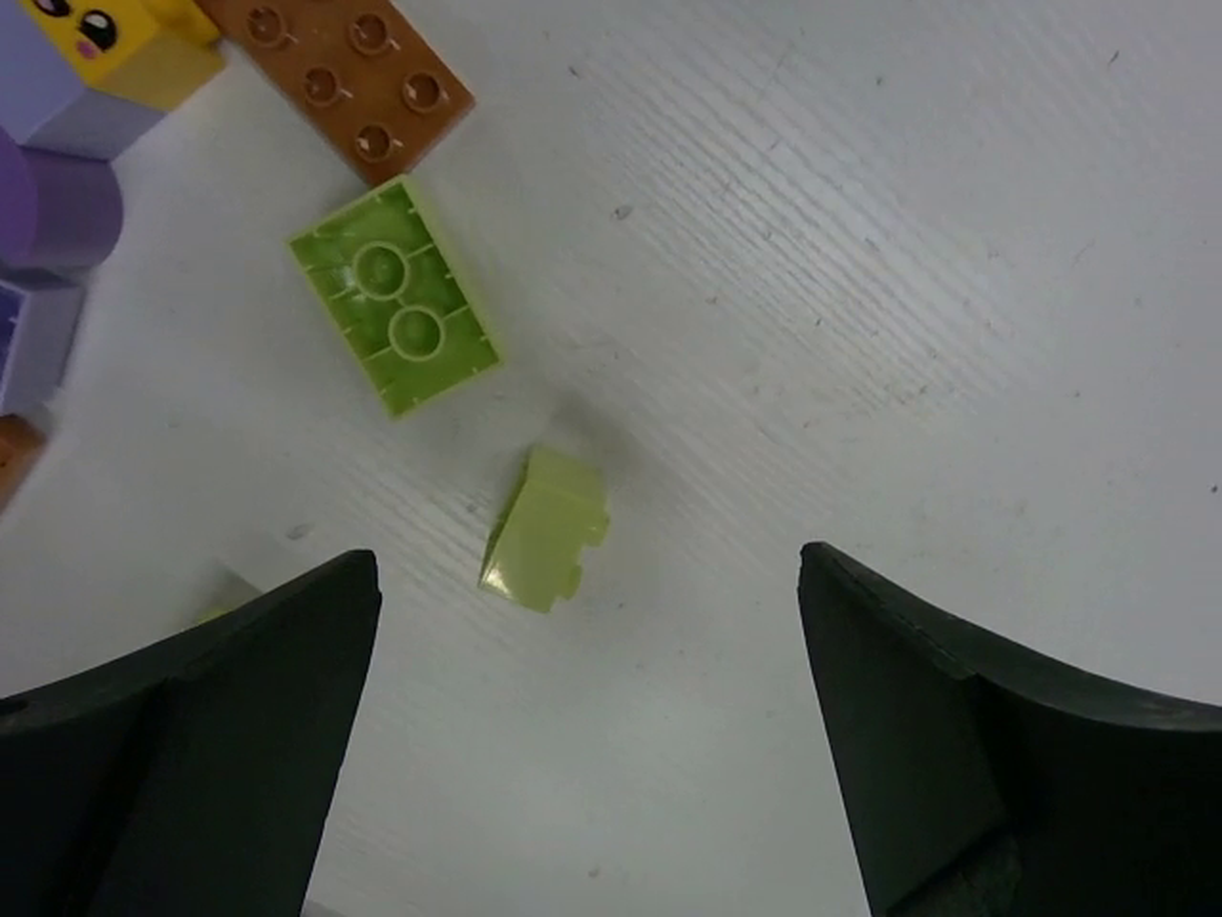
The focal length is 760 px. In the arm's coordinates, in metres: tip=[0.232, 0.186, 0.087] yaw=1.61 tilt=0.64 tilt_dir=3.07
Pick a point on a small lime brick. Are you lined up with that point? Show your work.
Small lime brick: pixel (545, 526)
Going straight down, the gripper lands at: (582, 507)
Gap right in the picture ~ -0.009 m
Gap up in the picture ~ -0.004 m
Picture right, in the arm's axes = (cos(yaw), sin(yaw)) = (cos(1.61), sin(1.61)) = (-0.039, 0.999)
Picture up, in the arm's axes = (-sin(yaw), cos(yaw)) = (-0.999, -0.039)
Move = gap right * picture right + gap up * picture up = -0.009 * (-0.039, 0.999) + (-0.004) * (-0.999, -0.039) = (0.004, -0.009) m
New position = tip + move = (0.232, 0.186) + (0.004, -0.009) = (0.236, 0.177) m
Distance to move = sqrt(0.004**2 + (-0.009)**2) = 0.010 m
Lined up (within 0.02 m)? 0.010 < 0.02, so yes
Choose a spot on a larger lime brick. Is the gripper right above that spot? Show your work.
Larger lime brick: pixel (396, 321)
Going straight down, the gripper lands at: (582, 507)
Gap right in the picture ~ -0.042 m
Gap up in the picture ~ 0.046 m
Picture right, in the arm's axes = (cos(yaw), sin(yaw)) = (cos(1.61), sin(1.61)) = (-0.039, 0.999)
Picture up, in the arm's axes = (-sin(yaw), cos(yaw)) = (-0.999, -0.039)
Move = gap right * picture right + gap up * picture up = -0.042 * (-0.039, 0.999) + 0.046 * (-0.999, -0.039) = (-0.044, -0.044) m
New position = tip + move = (0.232, 0.186) + (-0.044, -0.044) = (0.188, 0.142) m
Distance to move = sqrt((-0.044)**2 + (-0.044)**2) = 0.062 m
Lined up (within 0.02 m)? 0.062 >= 0.02, so no
